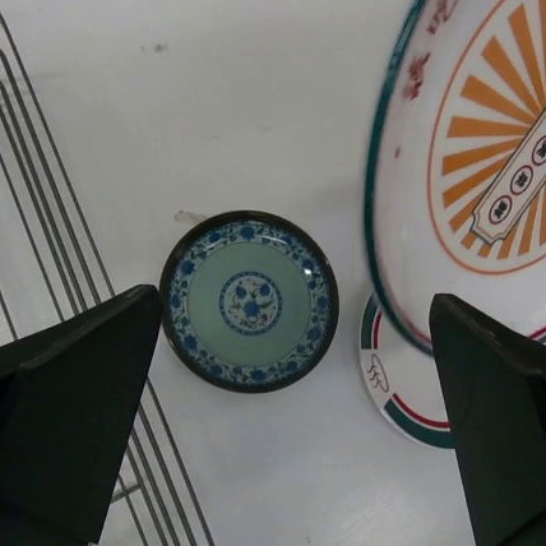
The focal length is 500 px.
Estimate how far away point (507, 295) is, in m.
0.230
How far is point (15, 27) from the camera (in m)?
0.418
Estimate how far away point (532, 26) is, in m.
0.172
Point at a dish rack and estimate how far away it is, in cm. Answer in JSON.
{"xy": [4, 264], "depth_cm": 36.4}
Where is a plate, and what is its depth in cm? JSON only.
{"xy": [249, 290], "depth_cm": 42.5}
